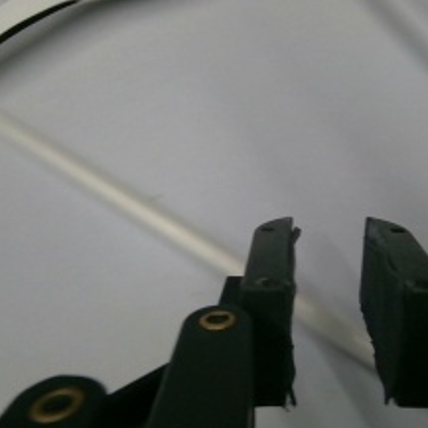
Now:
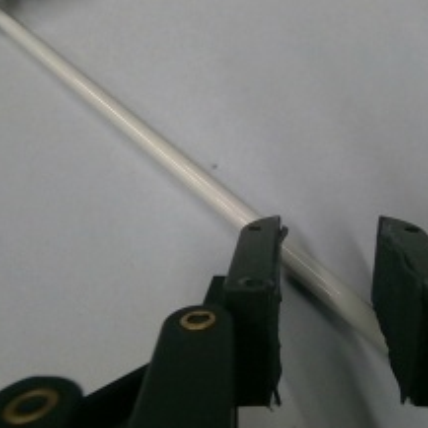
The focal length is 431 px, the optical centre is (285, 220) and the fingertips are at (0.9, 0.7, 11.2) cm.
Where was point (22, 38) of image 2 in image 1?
out of view
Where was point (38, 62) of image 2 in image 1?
out of view
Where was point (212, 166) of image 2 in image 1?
[158, 196]
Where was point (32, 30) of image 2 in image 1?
out of view
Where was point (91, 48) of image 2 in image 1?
[44, 114]
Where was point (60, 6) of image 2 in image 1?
[16, 82]
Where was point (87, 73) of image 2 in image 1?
[43, 135]
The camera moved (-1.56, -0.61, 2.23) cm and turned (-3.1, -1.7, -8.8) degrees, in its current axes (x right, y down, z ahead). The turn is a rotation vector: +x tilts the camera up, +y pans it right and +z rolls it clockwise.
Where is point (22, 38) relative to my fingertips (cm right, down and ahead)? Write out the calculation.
Match in image 1: out of view, so can't triangulate
Estimated depth: about 12.8 cm
Right of the camera = (x - centre x) * depth / focal length = (22 - 285) * 12.8 / 431 = -7.8 cm
Down from the camera = (y - centre y) * depth / focal length = (38 - 220) * 12.8 / 431 = -5.4 cm
From the fingertips = (right, down, depth) - fingertips = (-7.8, -5.4, 12.8) - (0.9, 0.7, 11.2) = (-8.7, -6.1, 1.6) cm
Is that point where the fingertips would close? no
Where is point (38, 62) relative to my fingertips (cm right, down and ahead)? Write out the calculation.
Match in image 1: out of view, so can't triangulate
Estimated depth: about 12.6 cm
Right of the camera = (x - centre x) * depth / focal length = (38 - 285) * 12.6 / 431 = -7.2 cm
Down from the camera = (y - centre y) * depth / focal length = (62 - 220) * 12.6 / 431 = -4.6 cm
From the fingertips = (right, down, depth) - fingertips = (-7.2, -4.6, 12.6) - (0.9, 0.7, 11.2) = (-8.1, -5.3, 1.4) cm
Is that point where the fingertips would close? no
